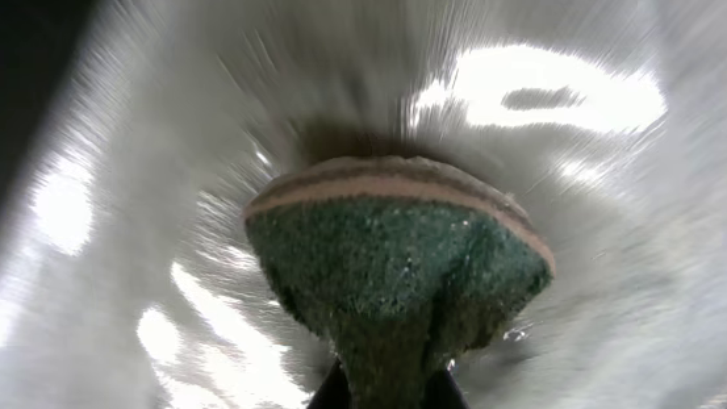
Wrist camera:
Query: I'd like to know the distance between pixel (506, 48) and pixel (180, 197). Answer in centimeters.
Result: Around 7.8 cm
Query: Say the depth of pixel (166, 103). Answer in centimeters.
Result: Around 9.2 cm
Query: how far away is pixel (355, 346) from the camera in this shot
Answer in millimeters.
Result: Around 69 mm
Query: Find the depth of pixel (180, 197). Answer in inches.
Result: Around 3.9 in
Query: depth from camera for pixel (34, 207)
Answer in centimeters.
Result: Around 10.1 cm
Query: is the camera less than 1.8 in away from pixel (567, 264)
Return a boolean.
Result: False
